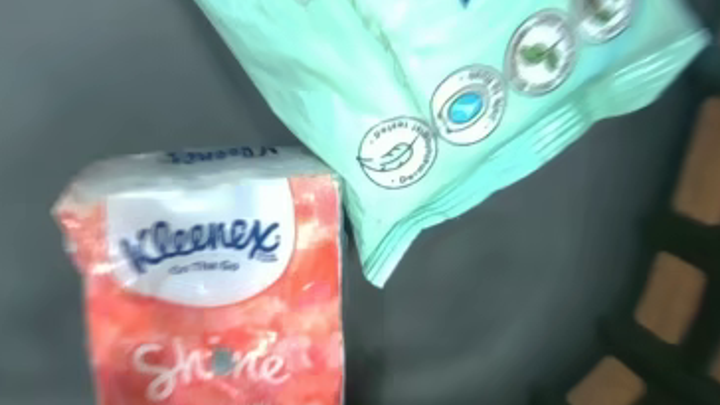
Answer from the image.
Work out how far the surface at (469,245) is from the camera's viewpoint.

6.4 in

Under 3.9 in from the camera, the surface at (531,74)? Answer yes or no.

No

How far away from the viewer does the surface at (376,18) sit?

4.8 in

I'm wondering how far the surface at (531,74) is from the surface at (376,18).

1.3 in

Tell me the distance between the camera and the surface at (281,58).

5.0 in

